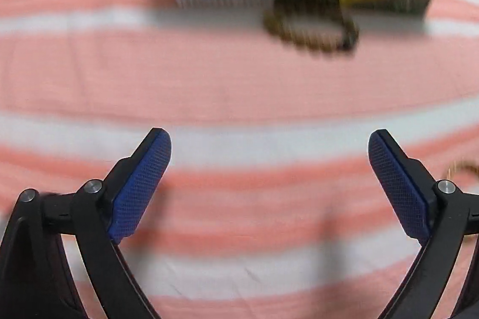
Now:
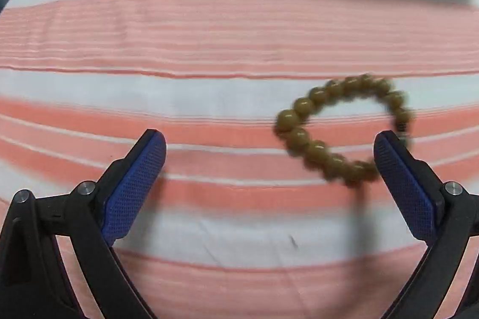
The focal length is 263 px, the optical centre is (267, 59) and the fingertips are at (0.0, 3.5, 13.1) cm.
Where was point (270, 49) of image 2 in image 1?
[219, 93]
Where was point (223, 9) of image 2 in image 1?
[174, 51]
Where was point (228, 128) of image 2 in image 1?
[182, 173]
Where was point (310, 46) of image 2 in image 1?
[258, 88]
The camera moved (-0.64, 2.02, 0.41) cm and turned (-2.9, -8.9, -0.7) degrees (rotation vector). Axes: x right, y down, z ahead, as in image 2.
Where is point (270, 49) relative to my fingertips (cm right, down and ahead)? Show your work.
In image 1: (219, 93)
Lens distortion: small
Corrected for the turn = (219, 93) rotated by (2.9, 8.9, 0.7) degrees = (260, 79)
Shift in y = 79 - 49 = 30 px
Pixels from centre = 79 - 59 = 20 px
Depth = (focal length * move down - pixels from centre * move ahead) / shift = (263 * 2.02 - 20 * 0.41) / 30 = (531.26 - 8.2) / 30 = 523.06 / 30 = 17.4 cm
Right of the camera = (x - centre x) * depth / focal length = (270 - 267) * 17.4 / 263 = 0.2 cm
Down from the camera = (y - centre y) * depth / focal length = (49 - 59) * 17.4 / 263 = -0.7 cm
Offset = (right, down, depth) - fingertips = (0.2, -0.7, 17.4) - (0.0, 3.5, 13.1) = (0.2, -4.2, 4.3) cm
Is that point where the fingertips would close? no
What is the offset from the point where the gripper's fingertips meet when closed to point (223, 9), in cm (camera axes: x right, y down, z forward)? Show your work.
In image 1: (174, 51)
Lens distortion: small
Corrected for the turn = (174, 51) rotated by (2.9, 8.9, 0.7) degrees = (218, 37)
Shift in y = 37 - 9 = 28 px
Pixels from centre = 37 - 59 = -22 px
Depth = (focal length * move down - pixels from centre * move ahead) / shift = (263 * 2.02 - (-22) * 0.41) / 28 = (531.26 - (-9.02)) / 28 = 540.28 / 28 = 19.3 cm
Right of the camera = (x - centre x) * depth / focal length = (223 - 267) * 19.3 / 263 = -3.2 cm
Down from the camera = (y - centre y) * depth / focal length = (9 - 59) * 19.3 / 263 = -3.7 cm
Offset = (right, down, depth) - fingertips = (-3.2, -3.7, 19.3) - (0.0, 3.5, 13.1) = (-3.2, -7.2, 6.2) cm
Is that point where the fingertips would close? no
